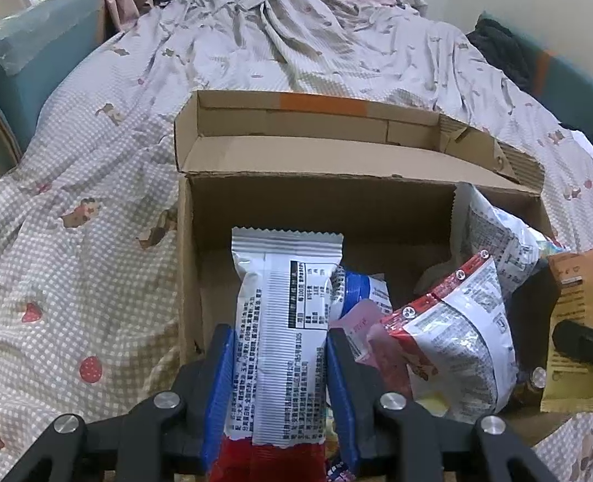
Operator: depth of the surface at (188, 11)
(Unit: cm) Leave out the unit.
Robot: 85.9
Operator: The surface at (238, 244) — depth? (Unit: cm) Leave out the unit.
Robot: 13.0
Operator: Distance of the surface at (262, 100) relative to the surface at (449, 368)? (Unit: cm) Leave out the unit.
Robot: 29.5
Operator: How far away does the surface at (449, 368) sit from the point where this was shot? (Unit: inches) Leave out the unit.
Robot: 6.1
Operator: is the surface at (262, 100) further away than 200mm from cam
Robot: Yep.
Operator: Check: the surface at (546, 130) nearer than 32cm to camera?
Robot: Nope.
